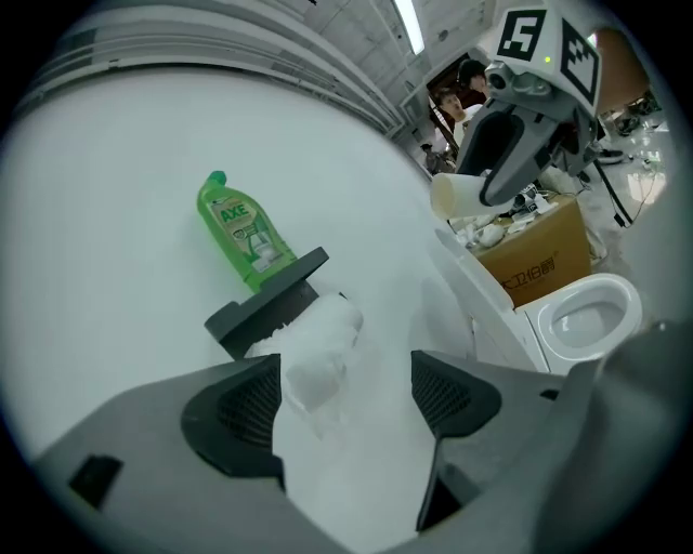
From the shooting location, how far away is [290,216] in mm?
332

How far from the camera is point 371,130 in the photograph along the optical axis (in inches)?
75.26

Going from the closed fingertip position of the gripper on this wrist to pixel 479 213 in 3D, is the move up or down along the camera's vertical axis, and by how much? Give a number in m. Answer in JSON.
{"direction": "up", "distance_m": 0.113}

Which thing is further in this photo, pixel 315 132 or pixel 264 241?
pixel 315 132

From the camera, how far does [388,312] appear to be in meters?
0.40

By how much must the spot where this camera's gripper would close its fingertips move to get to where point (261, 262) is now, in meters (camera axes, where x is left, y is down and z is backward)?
(0.121, -0.067, -0.088)

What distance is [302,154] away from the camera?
18.69 inches

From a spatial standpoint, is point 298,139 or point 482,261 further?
point 482,261

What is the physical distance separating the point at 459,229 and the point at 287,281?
146.0 centimetres

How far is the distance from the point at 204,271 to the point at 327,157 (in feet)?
2.04

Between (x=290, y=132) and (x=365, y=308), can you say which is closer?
(x=365, y=308)

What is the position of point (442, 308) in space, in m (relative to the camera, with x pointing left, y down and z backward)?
(-0.388, 0.149, -0.612)

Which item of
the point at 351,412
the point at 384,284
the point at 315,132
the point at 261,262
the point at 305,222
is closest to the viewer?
the point at 261,262

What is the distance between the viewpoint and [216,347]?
163 millimetres

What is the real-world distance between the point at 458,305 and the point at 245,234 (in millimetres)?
962

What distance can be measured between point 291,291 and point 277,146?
0.47 m

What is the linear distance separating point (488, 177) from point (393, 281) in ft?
1.23

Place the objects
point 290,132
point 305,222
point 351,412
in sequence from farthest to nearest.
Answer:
point 290,132, point 305,222, point 351,412

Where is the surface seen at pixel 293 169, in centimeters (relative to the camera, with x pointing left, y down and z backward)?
(15.7, -29.9, -41.0)

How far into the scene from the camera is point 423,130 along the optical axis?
126.57 inches

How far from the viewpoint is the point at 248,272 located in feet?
0.62

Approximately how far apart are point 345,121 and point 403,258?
1557 millimetres

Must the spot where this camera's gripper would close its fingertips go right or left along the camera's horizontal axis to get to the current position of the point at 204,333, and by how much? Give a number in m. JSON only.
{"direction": "left", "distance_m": 0.191}

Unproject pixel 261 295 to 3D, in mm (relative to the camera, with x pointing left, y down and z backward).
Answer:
(83, 22, -144)

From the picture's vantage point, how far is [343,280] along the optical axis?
1.148ft

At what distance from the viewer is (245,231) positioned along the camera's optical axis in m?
0.20

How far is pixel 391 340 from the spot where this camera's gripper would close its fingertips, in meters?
0.29
